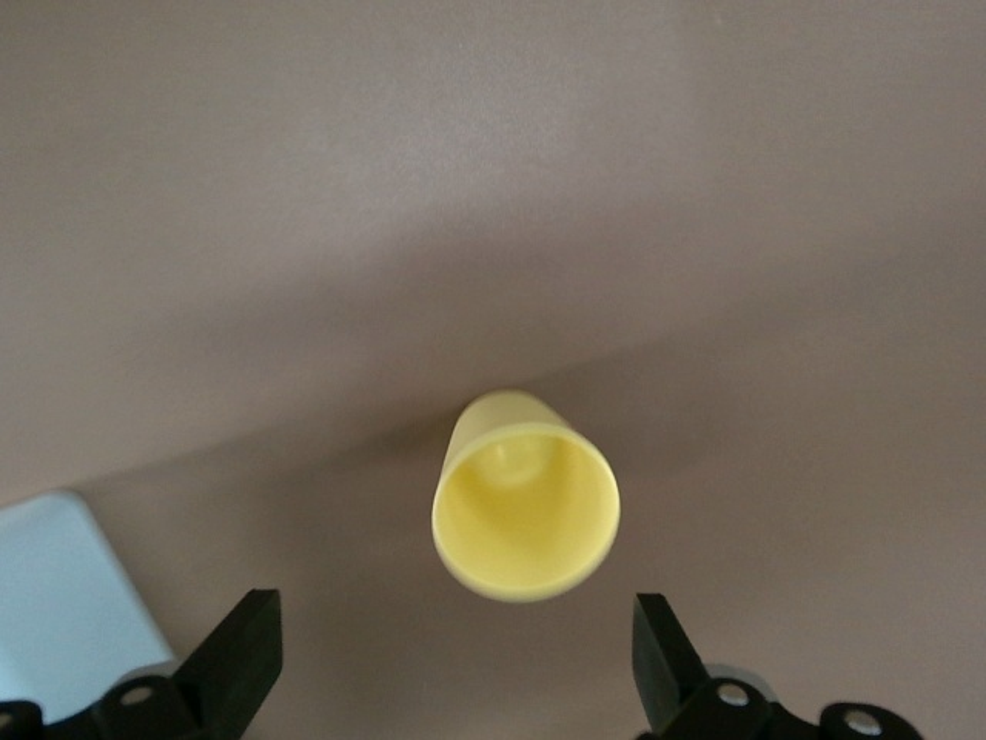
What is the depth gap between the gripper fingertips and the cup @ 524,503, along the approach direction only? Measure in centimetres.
15.6
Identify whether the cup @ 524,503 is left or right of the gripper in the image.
right
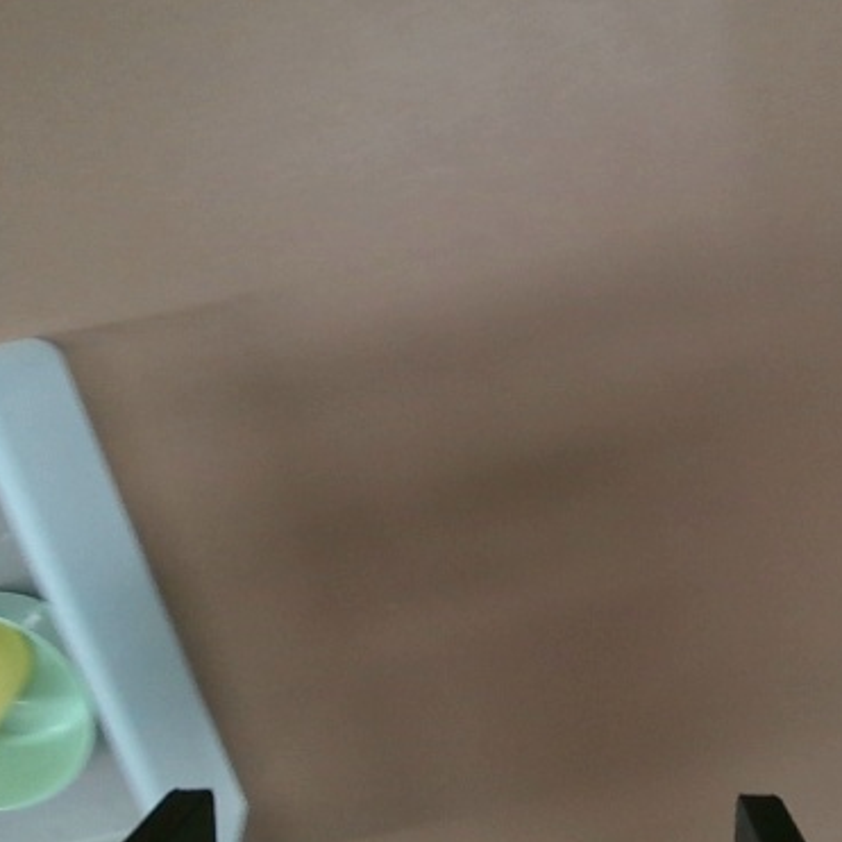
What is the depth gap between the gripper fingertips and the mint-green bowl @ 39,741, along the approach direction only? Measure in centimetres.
29.5
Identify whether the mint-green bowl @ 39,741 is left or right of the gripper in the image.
left
